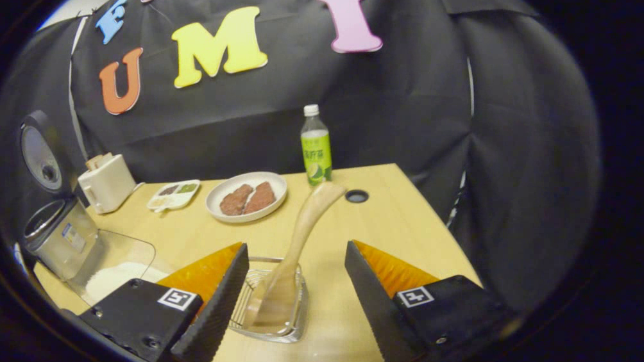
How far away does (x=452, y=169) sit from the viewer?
0.71 meters

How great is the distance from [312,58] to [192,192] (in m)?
0.58

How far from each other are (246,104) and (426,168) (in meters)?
0.70

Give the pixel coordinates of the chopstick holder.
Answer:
[297,325]

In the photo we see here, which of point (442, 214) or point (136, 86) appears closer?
point (136, 86)

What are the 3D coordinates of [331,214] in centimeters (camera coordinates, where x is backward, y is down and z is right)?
(-40.3, 7.5, 2.1)

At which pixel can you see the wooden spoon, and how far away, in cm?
[300, 238], 17.9 cm

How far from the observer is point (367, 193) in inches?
17.98

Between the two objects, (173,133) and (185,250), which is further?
(173,133)

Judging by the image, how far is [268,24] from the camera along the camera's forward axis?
459 mm

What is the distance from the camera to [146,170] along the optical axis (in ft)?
2.09

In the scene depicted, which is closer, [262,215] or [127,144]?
[262,215]

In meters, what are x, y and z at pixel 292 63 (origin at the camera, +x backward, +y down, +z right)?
(-0.529, -0.406, -0.078)

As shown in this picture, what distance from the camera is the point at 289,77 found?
0.55 m

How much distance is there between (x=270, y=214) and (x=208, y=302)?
35.0 cm

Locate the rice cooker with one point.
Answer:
(59, 238)

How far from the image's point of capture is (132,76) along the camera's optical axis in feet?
1.45

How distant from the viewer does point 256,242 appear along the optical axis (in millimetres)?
340

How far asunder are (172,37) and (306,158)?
0.75 metres

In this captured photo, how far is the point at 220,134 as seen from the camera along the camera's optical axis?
0.61 m
